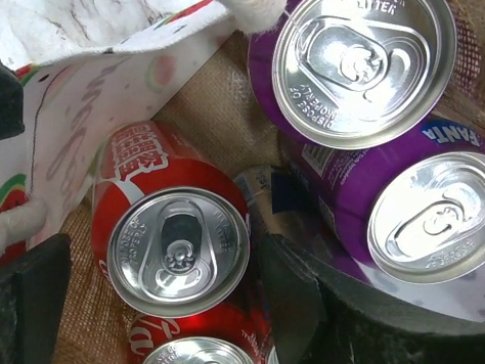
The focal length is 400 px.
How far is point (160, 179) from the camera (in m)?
0.148
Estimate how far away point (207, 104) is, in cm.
24.5
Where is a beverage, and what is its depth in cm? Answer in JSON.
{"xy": [351, 70], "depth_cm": 12.4}
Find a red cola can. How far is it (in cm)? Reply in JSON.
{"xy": [169, 226], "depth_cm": 14.8}
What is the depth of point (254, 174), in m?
0.240
